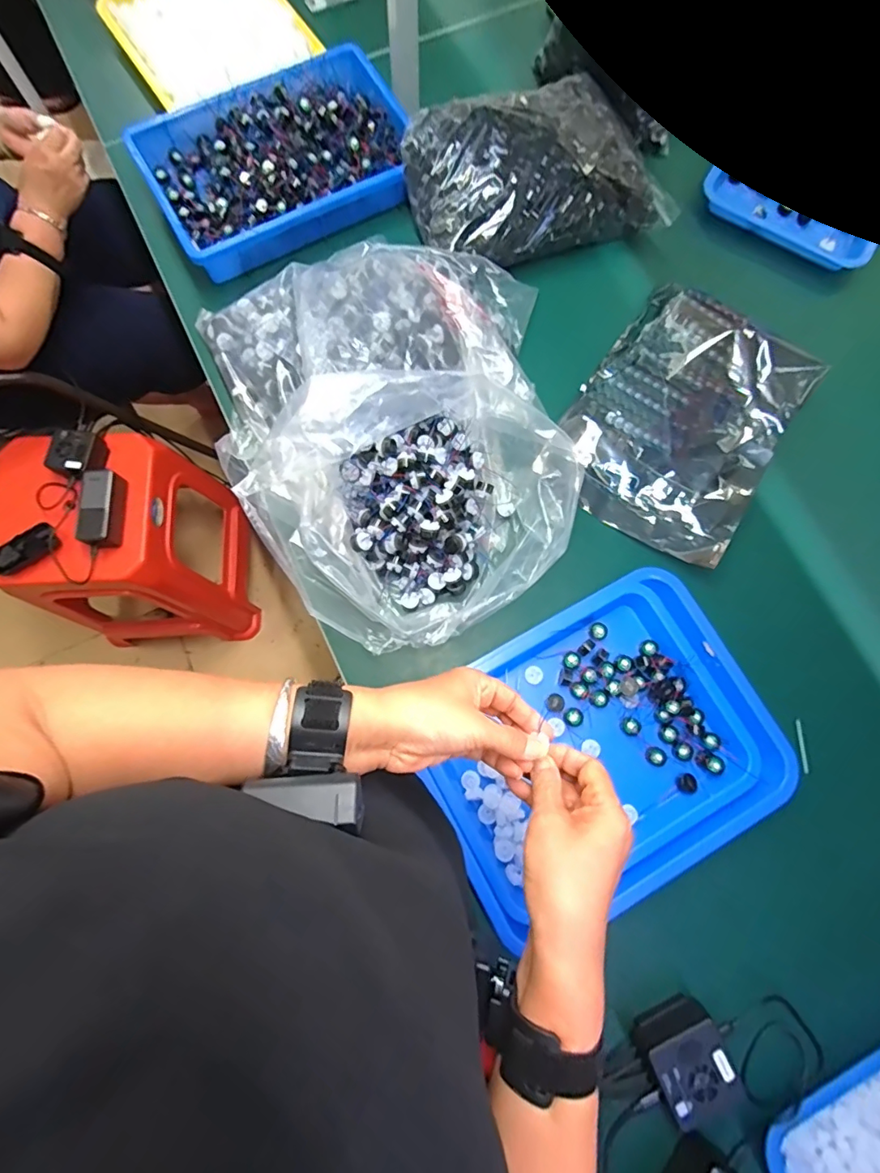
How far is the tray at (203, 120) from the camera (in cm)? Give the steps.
Opposite edges: (162, 214), (403, 109)
True span: about 37.8 cm
Span in pixels = sqrt((403 - 162)^2 + (214 - 109)^2) = 263 px
Focal length: about 500 px
Depth = focal length * true span / span in pixels = 500 * 37.8 / 263 = 71.9 cm
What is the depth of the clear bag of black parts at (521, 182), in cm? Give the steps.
Opposite edges: (409, 206), (637, 145)
True span: about 33.2 cm
Span in pixels = sqrt((637 - 409)^2 + (206 - 145)^2) = 236 px
Depth = focal length * true span / span in pixels = 500 * 33.2 / 236 = 70.3 cm
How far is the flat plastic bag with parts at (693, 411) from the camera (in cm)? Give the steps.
Opposite edges: (739, 315), (617, 531)
True span: about 31.9 cm
Span in pixels = sqrt((739 - 617)^2 + (531 - 315)^2) = 248 px
Depth = focal length * true span / span in pixels = 500 * 31.9 / 248 = 64.3 cm
